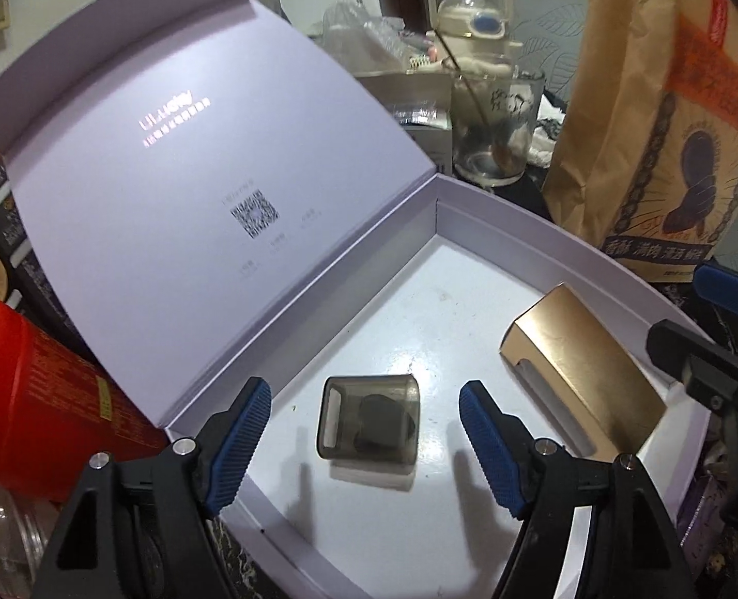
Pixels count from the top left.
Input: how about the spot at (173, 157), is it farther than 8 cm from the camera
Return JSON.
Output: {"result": true}
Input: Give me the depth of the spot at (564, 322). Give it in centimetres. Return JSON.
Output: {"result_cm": 14.1}
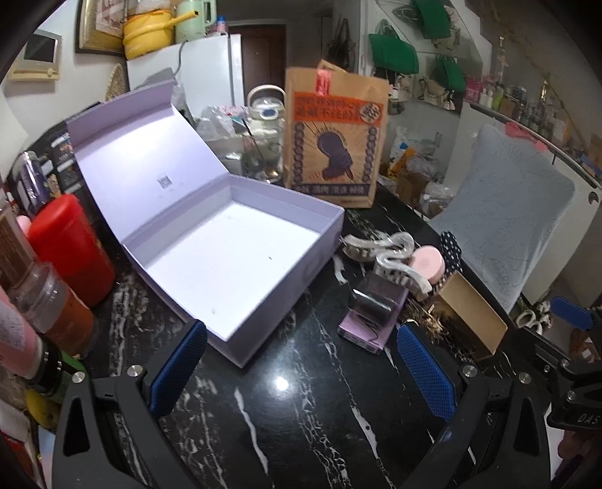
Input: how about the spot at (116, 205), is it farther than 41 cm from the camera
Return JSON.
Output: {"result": false}
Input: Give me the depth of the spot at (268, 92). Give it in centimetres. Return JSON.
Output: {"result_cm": 45.1}
